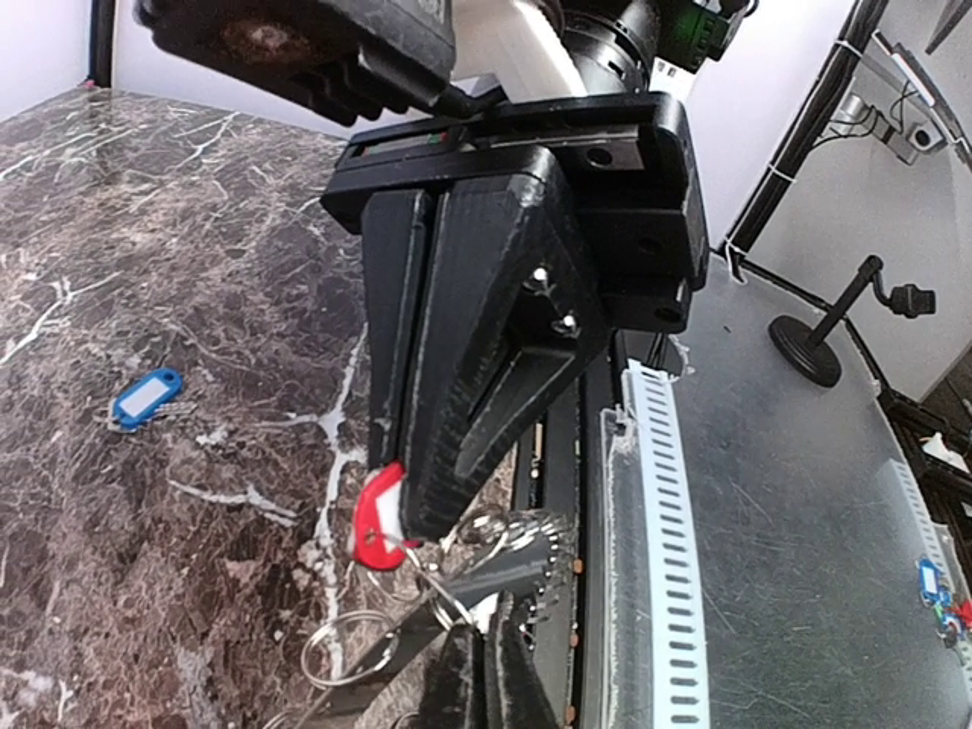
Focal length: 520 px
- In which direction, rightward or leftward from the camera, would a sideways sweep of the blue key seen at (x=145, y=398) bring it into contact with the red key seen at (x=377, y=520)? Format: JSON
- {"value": "rightward"}
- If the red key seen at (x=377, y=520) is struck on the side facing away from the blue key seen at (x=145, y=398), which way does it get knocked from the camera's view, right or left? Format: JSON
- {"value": "left"}
